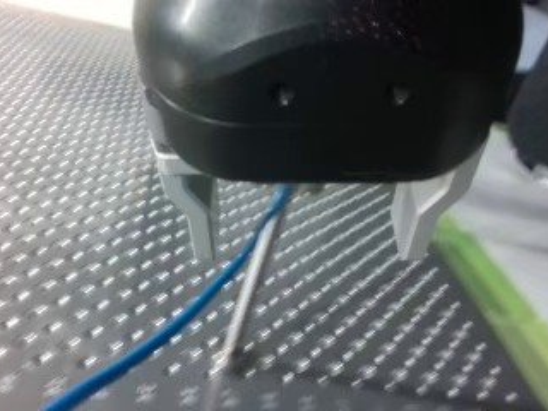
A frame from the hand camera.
Prompt: Find the distance between the surface at (499, 257) and the camera. Tell me briefly.
Response: The surface at (499, 257) sits about 463 mm away.

Prompt: Let me know the depth of the surface at (386, 389). Tell me briefly.
Response: Around 284 mm.

Prompt: What's the depth of the surface at (48, 108) in this frame? Tell me briefly.
Response: I'd estimate 475 mm.

Prompt: When you look at this picture and think about how far things are from the camera, which would you say is nearer, the surface at (142, 105) or the surface at (314, 84)? Tell me briefly.
Response: It's the surface at (314, 84).

